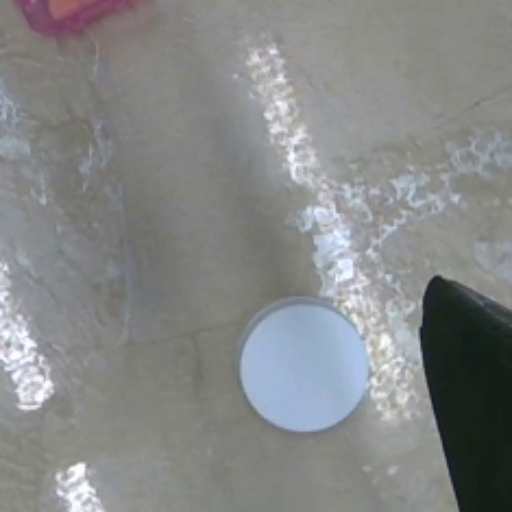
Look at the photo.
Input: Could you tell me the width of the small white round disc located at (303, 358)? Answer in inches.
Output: Roughly 1.5 in.
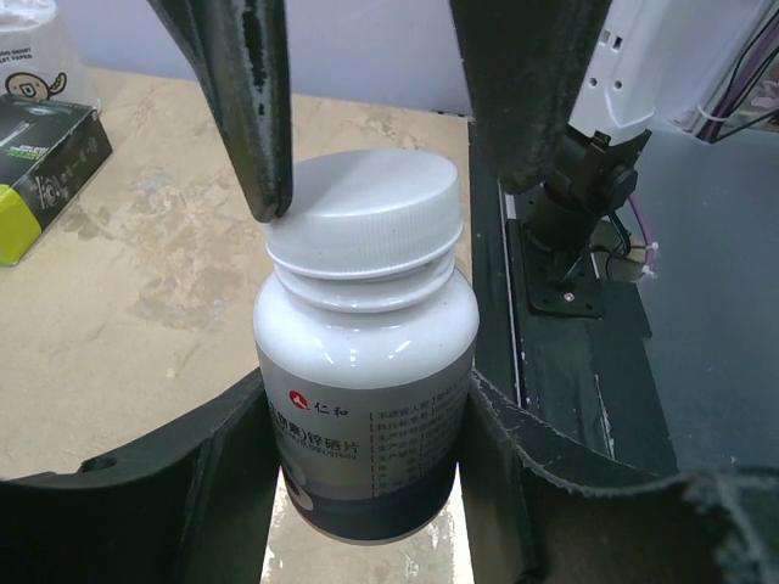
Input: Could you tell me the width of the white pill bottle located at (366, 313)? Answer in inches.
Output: Roughly 1.7 in.
